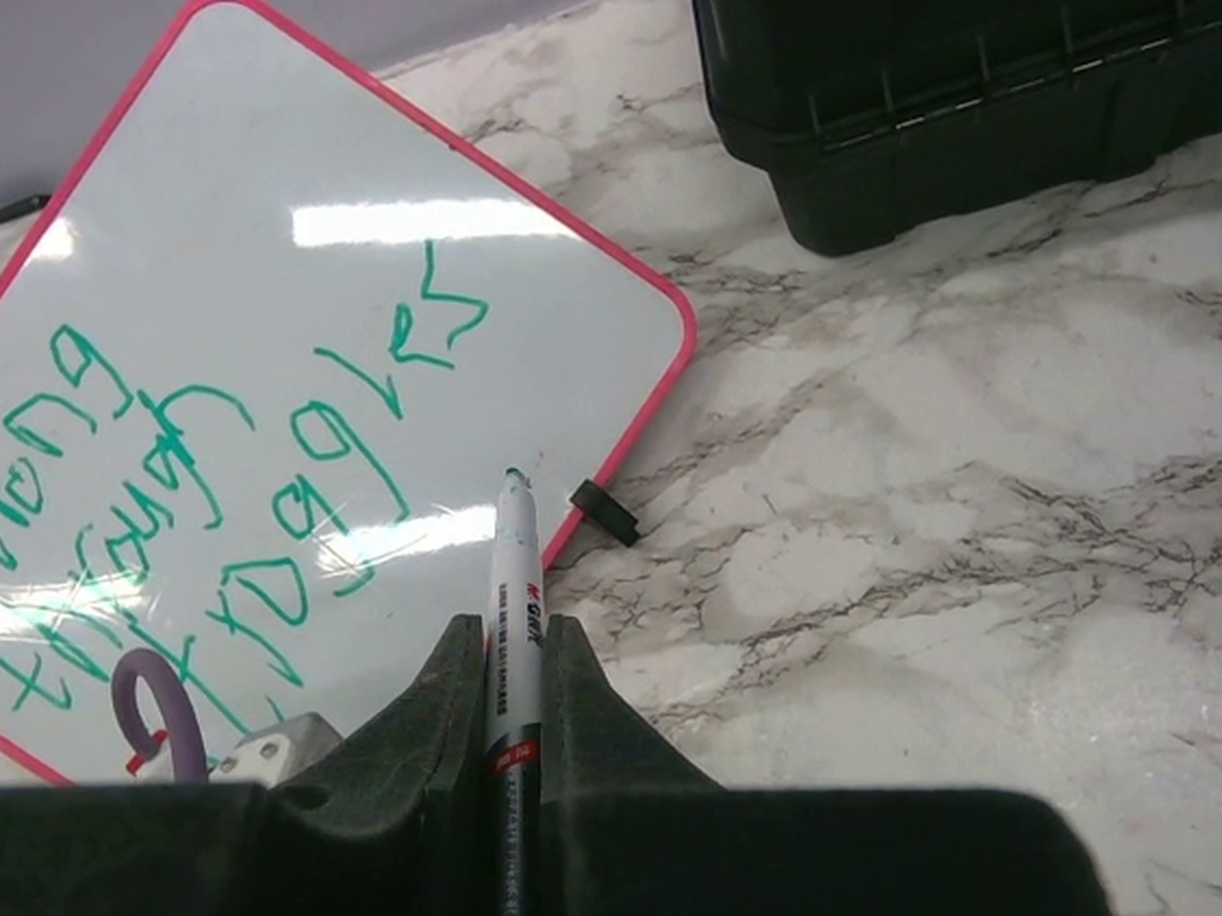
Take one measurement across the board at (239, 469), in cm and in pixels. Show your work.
Actual span ≈ 34.8 cm
Opposite edges: (34, 769), (464, 143)
Span in the image = sqrt((464 - 34)^2 + (769 - 143)^2) = 759 px
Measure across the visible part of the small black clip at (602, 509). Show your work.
Actual span ≈ 3.6 cm
Opposite edges: (579, 489), (636, 539)
Span in the image = sqrt((636 - 579)^2 + (539 - 489)^2) = 76 px
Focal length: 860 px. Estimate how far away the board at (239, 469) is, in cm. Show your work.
Distance from the camera = focal length * actual span / span in the image = 860 * 34.8 / 759 = 39.4 cm
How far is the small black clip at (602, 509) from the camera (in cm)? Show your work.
Distance from the camera = focal length * actual span / span in the image = 860 * 3.6 / 76 = 40.7 cm
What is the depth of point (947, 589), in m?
0.348
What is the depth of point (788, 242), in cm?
42.2
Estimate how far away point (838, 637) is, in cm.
36.0
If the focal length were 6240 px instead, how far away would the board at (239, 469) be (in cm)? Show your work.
Distance from the camera = focal length * actual span / span in the image = 6240 * 34.8 / 759 = 286.1 cm
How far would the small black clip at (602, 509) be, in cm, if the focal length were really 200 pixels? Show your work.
Distance from the camera = focal length * actual span / span in the image = 200 * 3.6 / 76 = 9.5 cm
